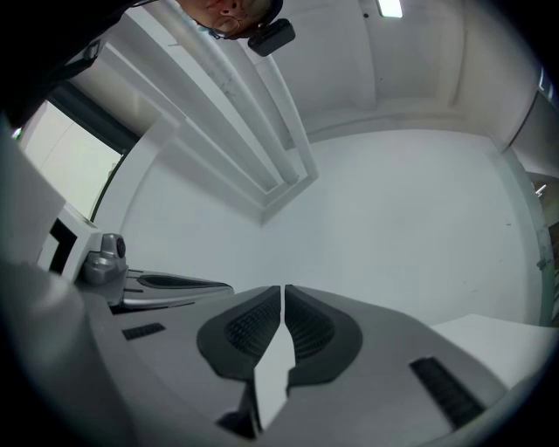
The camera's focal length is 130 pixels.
Depth estimate for the point at column 369, row 237, please. (Unit: centimeters) The depth is 78.4 cm.
how much further back is the point at column 284, row 140 compared to the point at column 320, row 162
(Unit: centimeters) 52.3 cm farther.
Camera distance of the point at column 293, row 190 in centimeters? It's roughly 118.4 cm from the lens.
The point at column 258, row 250 is how far from the camera in centimeters? It's roughly 107.4 cm from the lens.
Estimate the distance from the camera to the point at column 371, row 143. (Unit: centimeters) The point at column 371, row 143 sits about 102.0 cm away.
